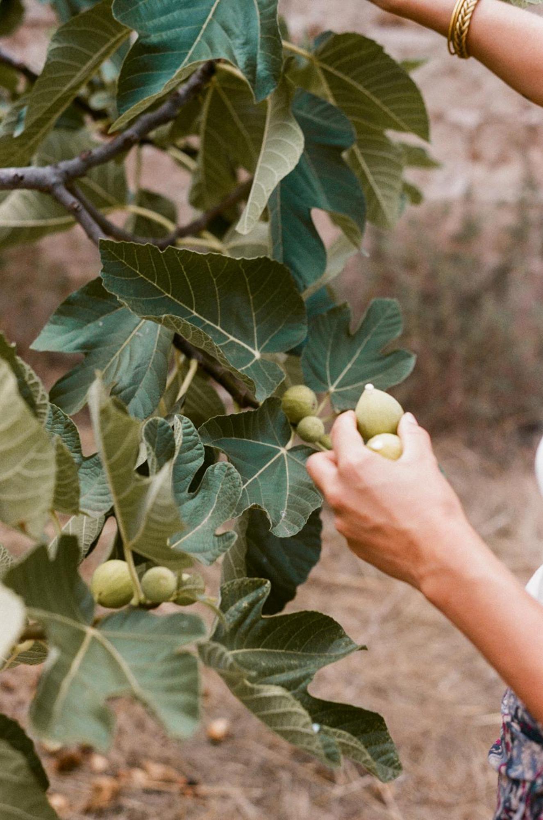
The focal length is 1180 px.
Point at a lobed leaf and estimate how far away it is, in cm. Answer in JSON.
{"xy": [315, 191], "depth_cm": 117.5}
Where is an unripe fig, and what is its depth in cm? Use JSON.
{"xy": [377, 412], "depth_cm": 89.9}
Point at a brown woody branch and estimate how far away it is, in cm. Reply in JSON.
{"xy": [217, 373], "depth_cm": 113.9}
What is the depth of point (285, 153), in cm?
105.3
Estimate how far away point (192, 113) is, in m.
1.365
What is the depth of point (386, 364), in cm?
115.2
